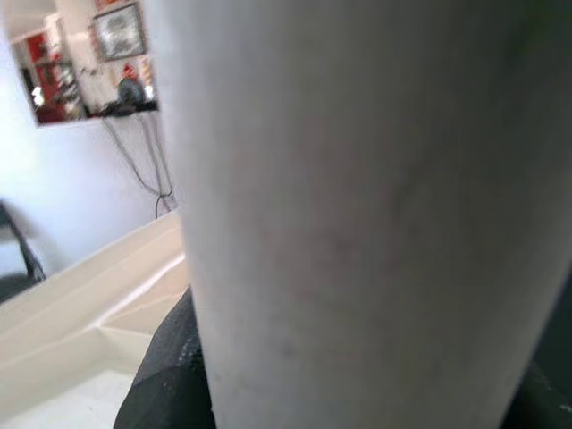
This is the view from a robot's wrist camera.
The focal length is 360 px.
Where along the depth axis is point (x=255, y=86), counting from the camera? Report lengths in centimetres. Answer in JSON.
Answer: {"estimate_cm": 4.2}
Compute the depth of point (x=422, y=49) in camera coordinates. Report lengths in centimetres. Answer in JSON.
Answer: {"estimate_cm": 3.7}
camera to point (x=533, y=128) distance pls
Report lengths in centimetres. Answer in JSON.
Answer: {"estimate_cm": 4.0}
Checking: how far is point (x=488, y=68) from my camera right now? Report lengths in centimetres. Answer in JSON.
Answer: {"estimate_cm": 3.8}
what is distance of point (x=349, y=298) to the camera
Report lengths in centimetres. Answer in JSON.
Answer: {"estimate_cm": 4.7}
Judge whether point (x=289, y=68) lies more than 3 centimetres away from the camera. Answer in JSON.
Answer: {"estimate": true}
